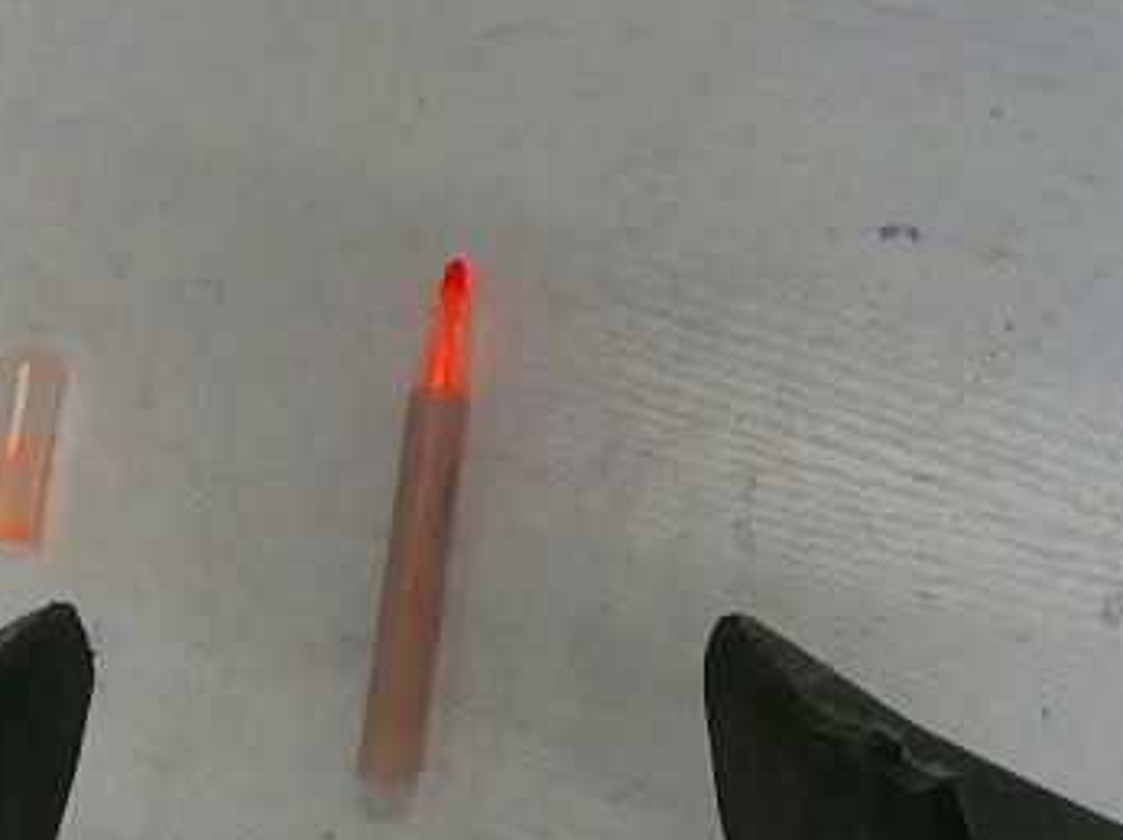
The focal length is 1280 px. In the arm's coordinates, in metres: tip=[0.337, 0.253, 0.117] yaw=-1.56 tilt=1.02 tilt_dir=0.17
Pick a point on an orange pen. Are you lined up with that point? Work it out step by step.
Orange pen: pixel (433, 436)
Spot straight below the gripper: (543, 647)
Error right in the image ≈ -0.019 m
Error up in the image ≈ 0.039 m
Image right, in the arm's axes = (cos(yaw), sin(yaw)) = (cos(-1.56), sin(-1.56)) = (0.011, -1.000)
Image up, in the arm's axes = (-sin(yaw), cos(yaw)) = (1.000, 0.011)
Move = error right × image right + error up × image up = -0.019 × (0.011, -1.000) + 0.039 × (1.000, 0.011) = (0.039, 0.019) m
Target = tip + move = (0.337, 0.253) + (0.039, 0.019) = (0.376, 0.272) m
Length of the move = √(0.039² + 0.019²) = 0.043 m
Lined up (within 0.02 m)? 0.043 ≥ 0.02, so no
